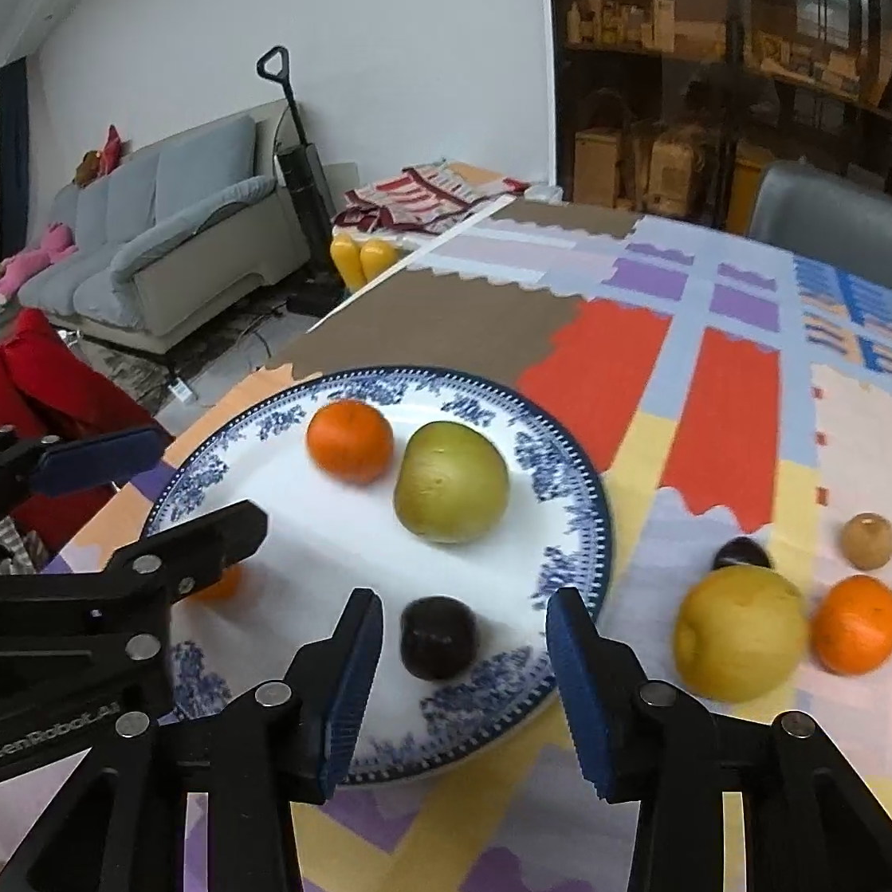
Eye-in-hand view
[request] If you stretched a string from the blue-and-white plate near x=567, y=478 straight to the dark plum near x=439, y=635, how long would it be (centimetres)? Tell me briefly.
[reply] The distance is about 9.4 centimeters.
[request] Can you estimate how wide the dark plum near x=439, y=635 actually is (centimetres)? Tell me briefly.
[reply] I'd estimate 2.6 centimeters.
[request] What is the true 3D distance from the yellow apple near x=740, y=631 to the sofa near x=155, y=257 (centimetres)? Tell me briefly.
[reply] It's about 174.5 centimeters.
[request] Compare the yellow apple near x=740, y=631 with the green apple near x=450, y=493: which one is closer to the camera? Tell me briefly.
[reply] The yellow apple, by the look of it.
